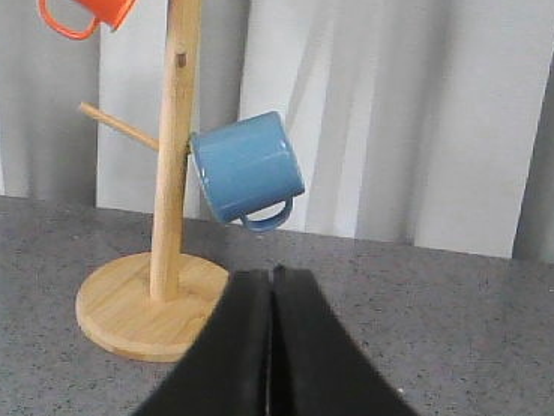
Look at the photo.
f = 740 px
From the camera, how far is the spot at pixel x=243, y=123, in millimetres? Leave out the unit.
534
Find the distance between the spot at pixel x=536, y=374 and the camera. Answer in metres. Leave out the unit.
0.58
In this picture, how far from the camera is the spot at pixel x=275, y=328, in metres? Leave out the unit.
0.10
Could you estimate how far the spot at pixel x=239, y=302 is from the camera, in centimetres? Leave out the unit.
10
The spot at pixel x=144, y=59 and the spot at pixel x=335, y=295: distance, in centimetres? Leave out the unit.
27
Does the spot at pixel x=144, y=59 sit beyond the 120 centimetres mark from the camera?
No.
